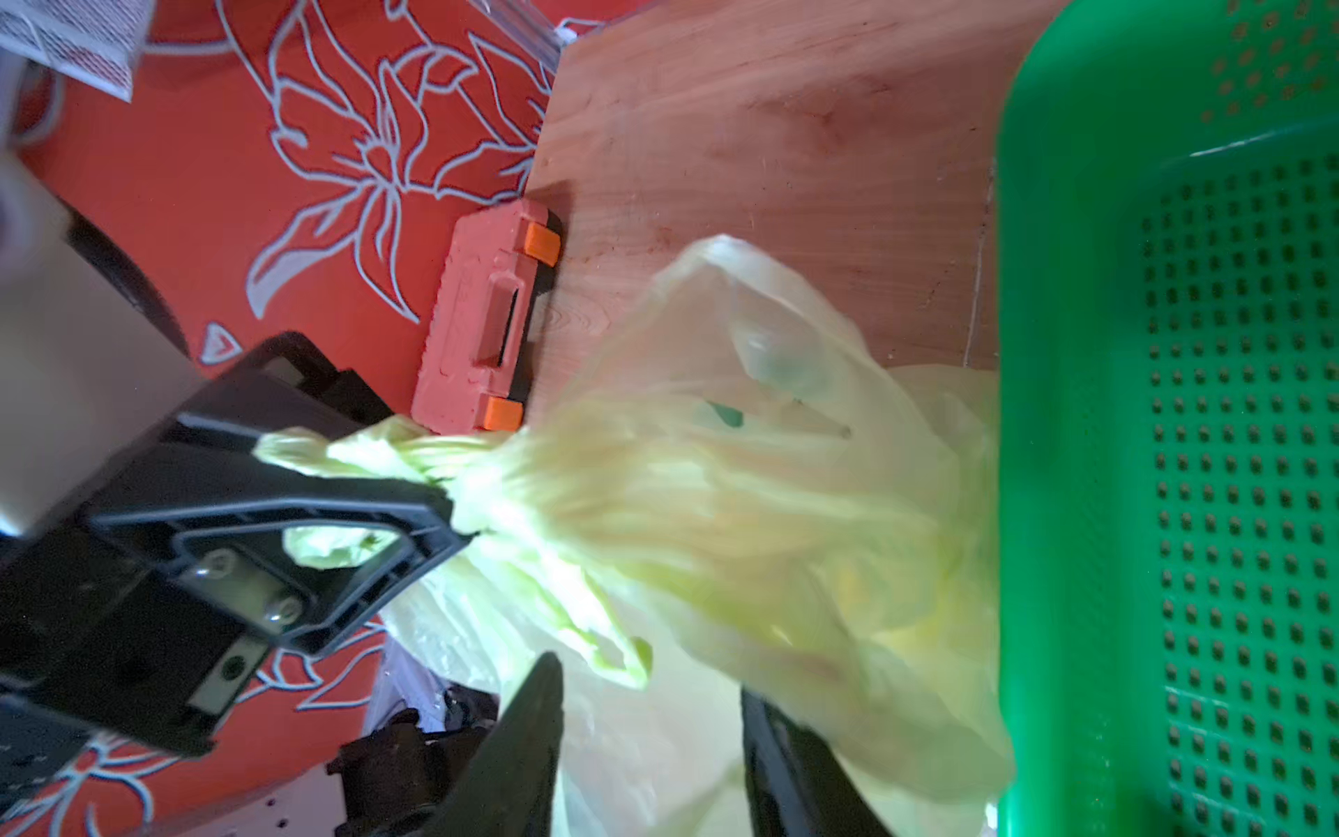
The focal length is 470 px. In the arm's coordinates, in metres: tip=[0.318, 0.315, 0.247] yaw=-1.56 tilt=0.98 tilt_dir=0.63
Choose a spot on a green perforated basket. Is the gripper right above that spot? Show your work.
Green perforated basket: pixel (1169, 137)
Going straight down, the gripper lands at: (926, 600)
Error right in the picture ≈ 0.129 m
Error up in the picture ≈ 0.193 m
Picture right, in the arm's axes = (cos(yaw), sin(yaw)) = (cos(-1.56), sin(-1.56)) = (0.011, -1.000)
Picture up, in the arm's axes = (-sin(yaw), cos(yaw)) = (1.000, 0.011)
Move = error right × picture right + error up × picture up = 0.129 × (0.011, -1.000) + 0.193 × (1.000, 0.011) = (0.194, -0.127) m
Target = tip + move = (0.318, 0.315) + (0.194, -0.127) = (0.512, 0.188) m
Length of the move = √(0.194² + (-0.127)²) = 0.232 m
Lined up (within 0.02 m)? 0.232 ≥ 0.02, so no
